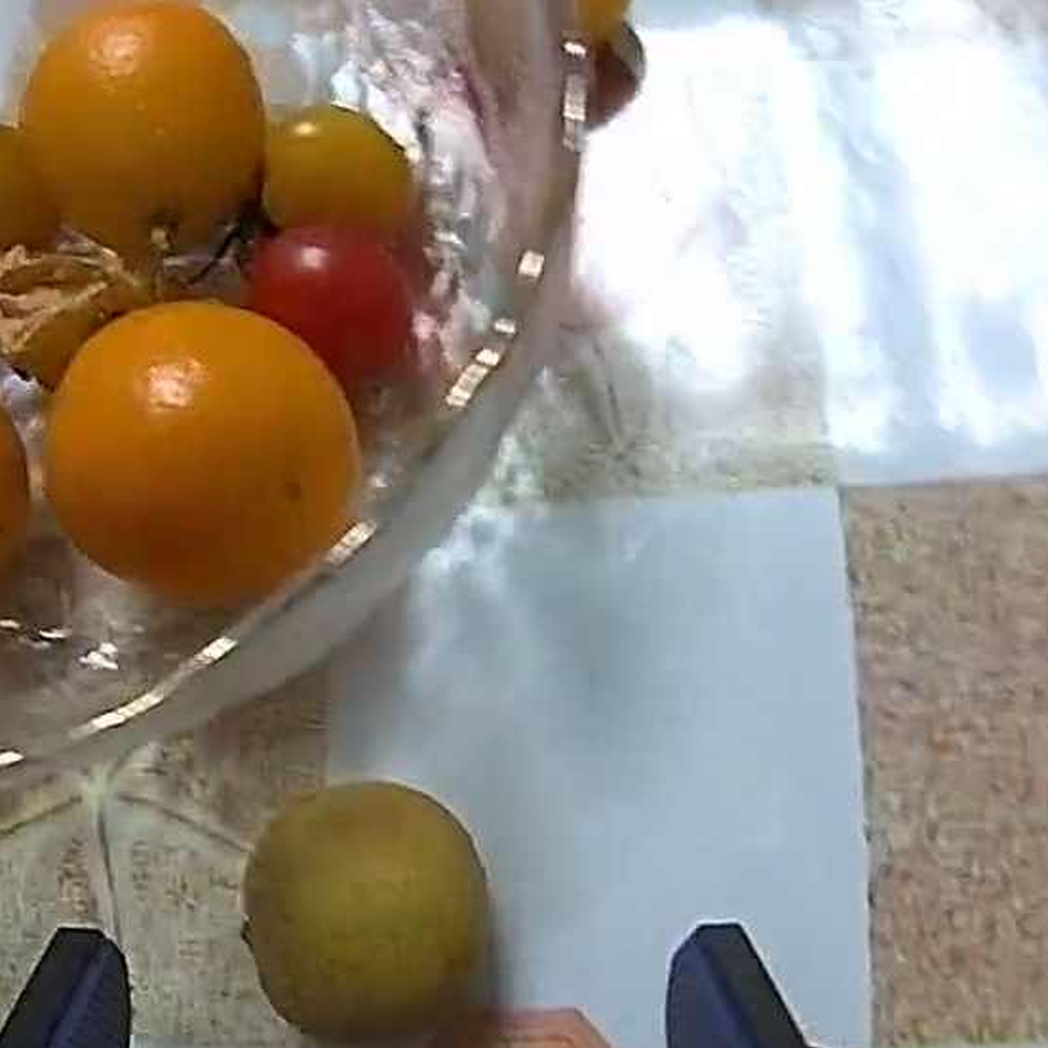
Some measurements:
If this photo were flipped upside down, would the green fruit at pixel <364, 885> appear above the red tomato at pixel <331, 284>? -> yes
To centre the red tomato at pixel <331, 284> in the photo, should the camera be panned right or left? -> left
